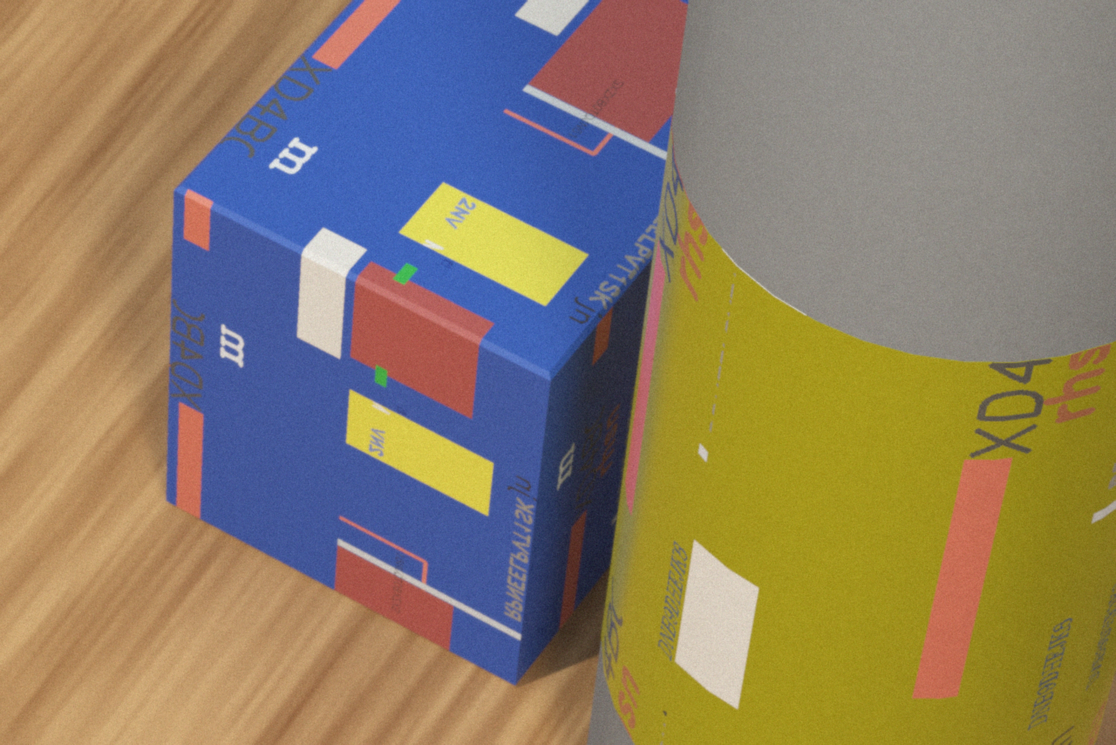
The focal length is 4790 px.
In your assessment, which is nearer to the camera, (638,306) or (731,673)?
(731,673)

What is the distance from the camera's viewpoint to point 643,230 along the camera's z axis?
72.3 centimetres

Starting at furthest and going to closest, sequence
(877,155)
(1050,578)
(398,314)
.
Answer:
1. (398,314)
2. (1050,578)
3. (877,155)

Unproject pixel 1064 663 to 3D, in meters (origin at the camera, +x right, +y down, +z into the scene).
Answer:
(0.071, 0.041, 0.670)

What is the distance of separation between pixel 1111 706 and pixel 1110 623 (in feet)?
0.305

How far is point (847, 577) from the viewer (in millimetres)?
645

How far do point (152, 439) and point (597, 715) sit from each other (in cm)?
10.6

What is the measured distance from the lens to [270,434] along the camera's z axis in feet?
2.458

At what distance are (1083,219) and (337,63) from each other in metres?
0.181

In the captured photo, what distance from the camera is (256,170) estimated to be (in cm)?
72.5

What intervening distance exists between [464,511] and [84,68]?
0.147 metres

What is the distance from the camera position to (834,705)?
666 millimetres

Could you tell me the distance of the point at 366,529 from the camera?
2.467ft

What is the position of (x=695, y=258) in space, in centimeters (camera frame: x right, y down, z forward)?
(1.8, -1.5, 62.8)

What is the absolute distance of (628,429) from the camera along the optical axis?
75.0cm

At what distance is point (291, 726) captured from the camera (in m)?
0.750

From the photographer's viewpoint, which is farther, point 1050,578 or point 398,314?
point 398,314

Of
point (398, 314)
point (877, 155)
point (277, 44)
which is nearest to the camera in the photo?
point (877, 155)

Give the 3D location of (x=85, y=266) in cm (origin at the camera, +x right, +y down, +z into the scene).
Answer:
(-8.0, -1.8, 81.0)

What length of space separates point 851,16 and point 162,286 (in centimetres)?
25.1

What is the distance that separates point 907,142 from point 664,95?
0.530ft

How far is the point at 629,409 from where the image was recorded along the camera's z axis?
29.35 inches
